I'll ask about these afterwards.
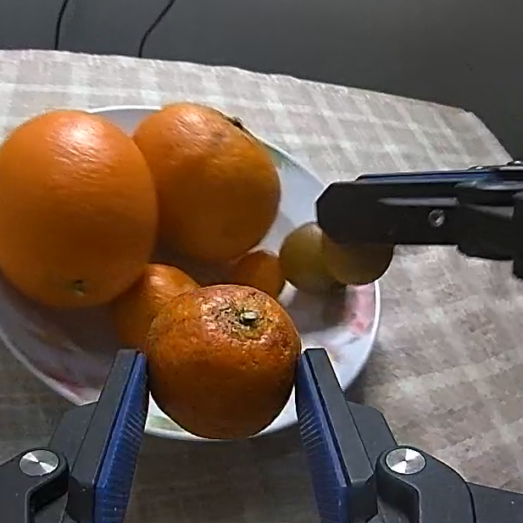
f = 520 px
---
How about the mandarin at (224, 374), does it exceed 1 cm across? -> Yes
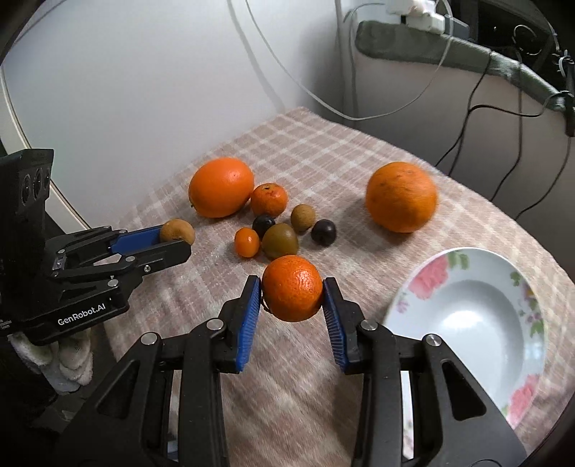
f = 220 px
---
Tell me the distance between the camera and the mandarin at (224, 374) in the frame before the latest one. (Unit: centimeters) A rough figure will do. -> About 11 cm
